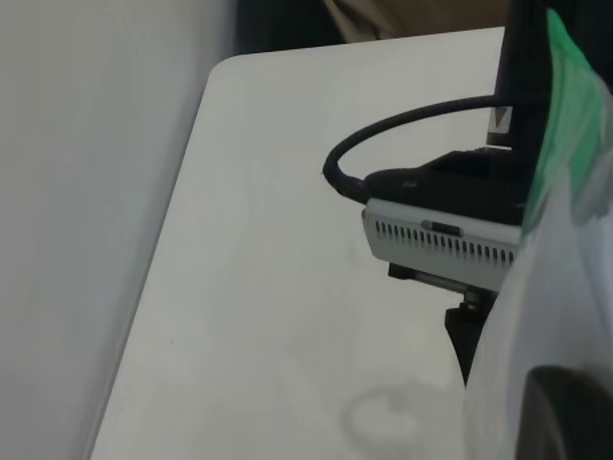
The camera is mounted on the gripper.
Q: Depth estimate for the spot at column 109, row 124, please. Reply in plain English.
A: 591 millimeters from the camera.
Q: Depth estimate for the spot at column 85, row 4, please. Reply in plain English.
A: 560 millimeters from the camera.
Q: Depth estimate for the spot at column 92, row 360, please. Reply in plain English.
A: 548 millimeters from the camera.
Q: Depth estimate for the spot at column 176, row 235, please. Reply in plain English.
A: 637 millimeters from the camera.
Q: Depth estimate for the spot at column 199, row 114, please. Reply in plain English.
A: 750 millimeters from the camera.
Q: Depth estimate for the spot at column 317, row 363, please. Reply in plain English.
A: 516 millimeters from the camera.
